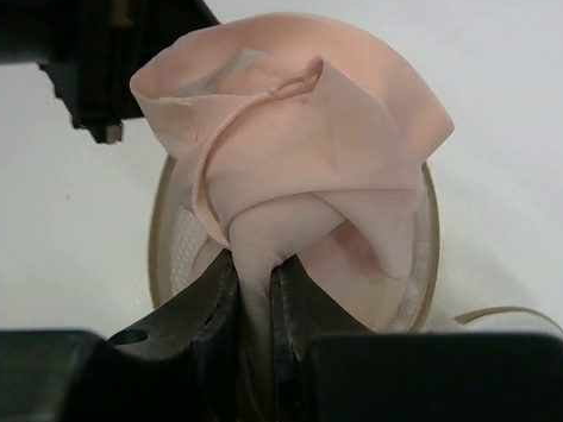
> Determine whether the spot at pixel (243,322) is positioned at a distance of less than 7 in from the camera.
Yes
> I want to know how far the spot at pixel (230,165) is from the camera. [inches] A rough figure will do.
About 5 in
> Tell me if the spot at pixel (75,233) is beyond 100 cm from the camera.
No
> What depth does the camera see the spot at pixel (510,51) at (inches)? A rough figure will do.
About 15 in
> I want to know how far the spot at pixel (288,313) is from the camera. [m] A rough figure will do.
About 0.09 m
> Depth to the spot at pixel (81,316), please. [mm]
About 366 mm
